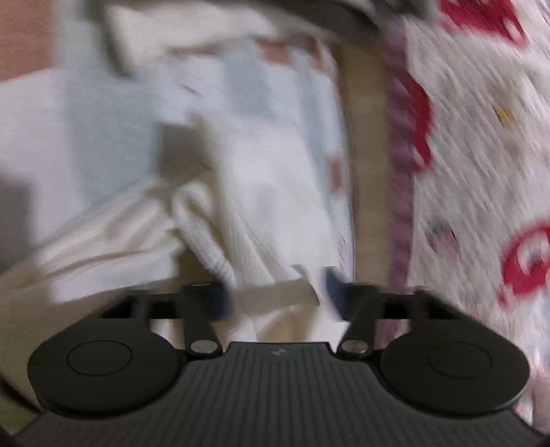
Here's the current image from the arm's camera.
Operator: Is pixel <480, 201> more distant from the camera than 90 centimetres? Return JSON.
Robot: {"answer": false}
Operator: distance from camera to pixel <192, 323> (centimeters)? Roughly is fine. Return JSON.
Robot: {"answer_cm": 7}
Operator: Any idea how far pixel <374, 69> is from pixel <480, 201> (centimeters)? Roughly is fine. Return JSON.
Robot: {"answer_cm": 32}
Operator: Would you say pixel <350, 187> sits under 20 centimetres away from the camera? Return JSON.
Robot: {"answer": false}
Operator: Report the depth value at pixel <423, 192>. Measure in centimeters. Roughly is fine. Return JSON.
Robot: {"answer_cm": 44}
